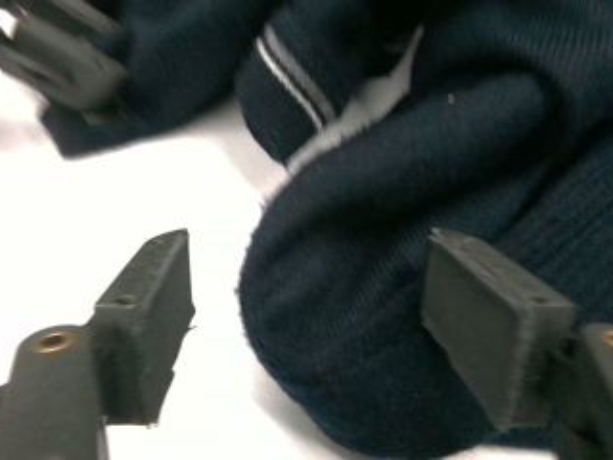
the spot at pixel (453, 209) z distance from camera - 0.131 m
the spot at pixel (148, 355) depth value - 0.067 m
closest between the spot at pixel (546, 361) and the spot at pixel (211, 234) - the spot at pixel (546, 361)
